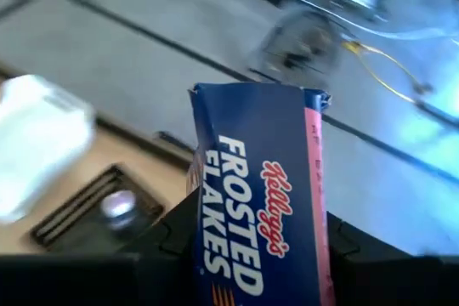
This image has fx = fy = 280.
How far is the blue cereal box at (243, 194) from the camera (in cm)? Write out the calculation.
True span ≈ 2.8 cm
Edges: (200, 195), (321, 193)
Span in pixels = √((321 − 200)² + (195 − 193)²) = 121 px
Distance = focal length × true span / span in pixels = 280 × 2.8 / 121 = 6.5 cm
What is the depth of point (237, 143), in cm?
6.8
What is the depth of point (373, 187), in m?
1.749
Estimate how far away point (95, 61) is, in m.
1.670
